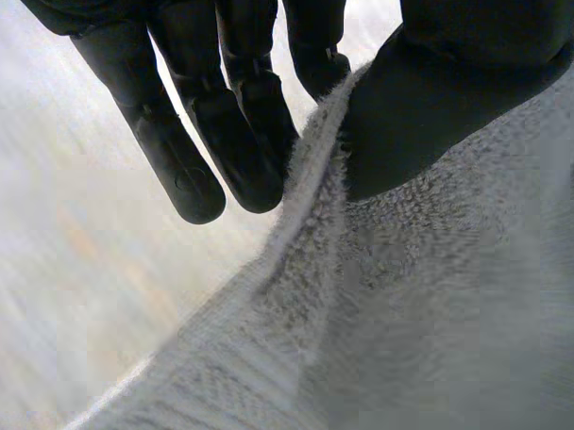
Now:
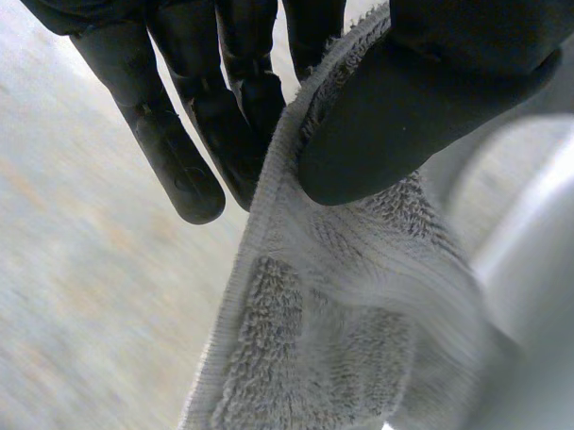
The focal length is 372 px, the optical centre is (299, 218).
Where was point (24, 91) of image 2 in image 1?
[103, 158]
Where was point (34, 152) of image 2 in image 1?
[101, 215]
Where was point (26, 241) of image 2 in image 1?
[77, 303]
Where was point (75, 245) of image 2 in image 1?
[121, 313]
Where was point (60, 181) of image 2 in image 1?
[119, 246]
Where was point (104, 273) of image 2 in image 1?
[142, 347]
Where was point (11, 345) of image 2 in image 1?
[40, 412]
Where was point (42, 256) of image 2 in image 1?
[87, 320]
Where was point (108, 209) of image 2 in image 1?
[157, 280]
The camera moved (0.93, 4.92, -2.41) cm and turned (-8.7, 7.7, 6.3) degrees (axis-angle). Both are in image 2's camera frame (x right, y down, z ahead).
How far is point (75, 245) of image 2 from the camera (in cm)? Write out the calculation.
Match in image 1: (121, 313)
Lens distortion: small
Corrected for the turn = (121, 313) rotated by (8.7, -7.7, -6.3) degrees = (71, 282)
Parallax in y = 282 - 245 = 37 px
Pixels from centre = 282 - 218 = 64 px
Depth = (focal length * move down - pixels from centre * move ahead) / parallax = (372 * 4.92 - 64 * (-2.41)) / 37 = (1830.24 - (-154.24)) / 37 = 1984.48 / 37 = 53.6 cm
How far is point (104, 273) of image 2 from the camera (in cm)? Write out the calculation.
Match in image 1: (142, 347)
Lens distortion: small
Corrected for the turn = (142, 347) rotated by (8.7, -7.7, -6.3) degrees = (101, 312)
Parallax in y = 312 - 273 = 39 px
Pixels from centre = 312 - 218 = 94 px
Depth = (focal length * move down - pixels from centre * move ahead) / parallax = (372 * 4.92 - 94 * (-2.41)) / 39 = (1830.24 - (-226.54)) / 39 = 2056.78 / 39 = 52.7 cm
